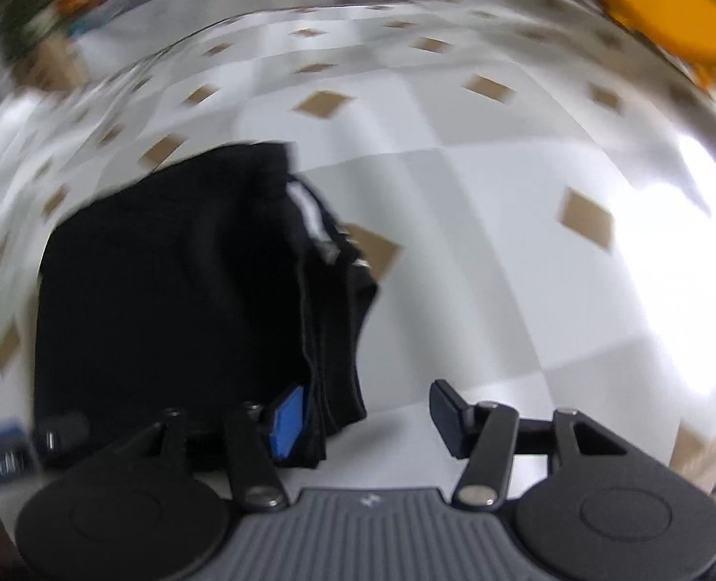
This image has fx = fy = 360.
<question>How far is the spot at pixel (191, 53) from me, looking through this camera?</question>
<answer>54.2 cm.</answer>
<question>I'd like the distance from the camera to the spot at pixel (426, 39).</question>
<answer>45.4 cm.</answer>
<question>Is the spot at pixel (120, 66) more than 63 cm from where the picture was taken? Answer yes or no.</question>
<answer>Yes.</answer>
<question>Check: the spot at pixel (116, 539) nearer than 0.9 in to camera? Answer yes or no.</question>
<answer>No.</answer>
